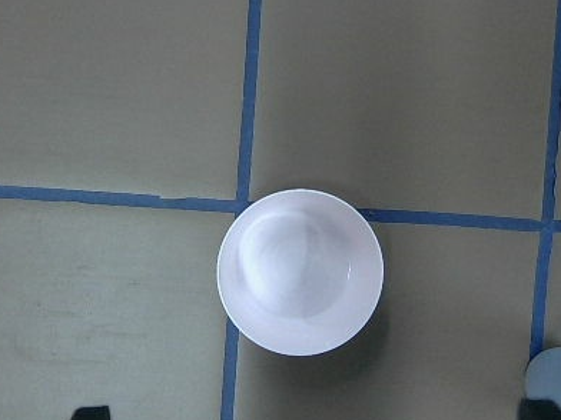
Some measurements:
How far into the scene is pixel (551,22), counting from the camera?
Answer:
52.4cm
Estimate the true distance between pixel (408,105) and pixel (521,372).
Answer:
23.0cm
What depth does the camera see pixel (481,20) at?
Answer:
52.1cm
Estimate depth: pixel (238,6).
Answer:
51.0cm
